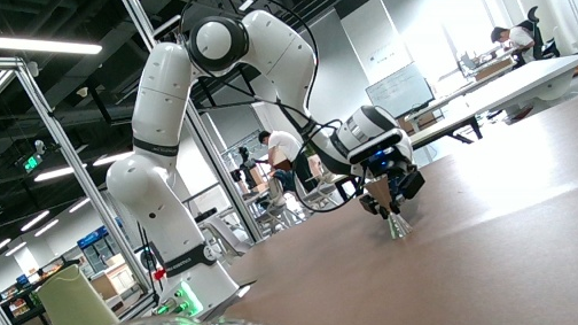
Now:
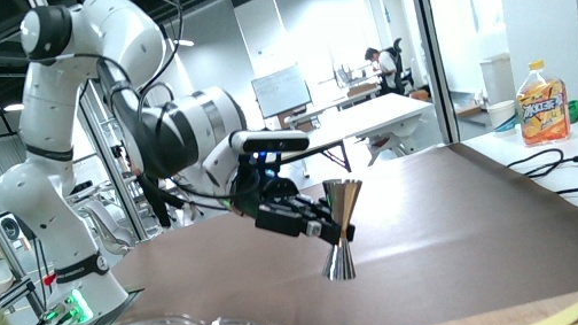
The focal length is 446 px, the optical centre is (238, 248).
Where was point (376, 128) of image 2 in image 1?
[515, 95]
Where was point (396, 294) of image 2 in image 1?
[565, 231]
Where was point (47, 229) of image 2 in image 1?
[156, 218]
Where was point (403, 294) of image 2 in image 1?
[576, 229]
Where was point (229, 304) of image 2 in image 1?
[345, 279]
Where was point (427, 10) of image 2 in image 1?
out of view
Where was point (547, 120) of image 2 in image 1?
out of view
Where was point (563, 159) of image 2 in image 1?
out of view
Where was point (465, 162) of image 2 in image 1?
out of view
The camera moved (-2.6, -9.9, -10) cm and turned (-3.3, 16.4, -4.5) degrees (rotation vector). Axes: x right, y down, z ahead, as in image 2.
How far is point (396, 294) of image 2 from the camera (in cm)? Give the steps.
Same point in image 1: (565, 231)
Lens distortion: small
Without the rotation = (565, 231) rotated by (3.3, -16.4, 4.5) degrees = (401, 227)
Parallax in y = 227 - 294 = -67 px
Pixels from centre = 227 - 248 = -21 px
Depth = (focal length * move down - pixels from centre * move ahead) / parallax = (446 * (-9.9) - (-21) * (-10)) / (-67) = (-4415.4 - 210) / (-67) = -4625.4 / (-67) = 69.0 cm
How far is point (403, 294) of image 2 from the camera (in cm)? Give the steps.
Same point in image 1: (576, 229)
Lens distortion: small
Without the rotation = (576, 229) rotated by (3.3, -16.4, 4.5) degrees = (409, 226)
Parallax in y = 226 - 294 = -68 px
Pixels from centre = 226 - 248 = -22 px
Depth = (focal length * move down - pixels from centre * move ahead) / parallax = (446 * (-9.9) - (-22) * (-10)) / (-68) = (-4415.4 - 220) / (-68) = -4635.4 / (-68) = 68.2 cm
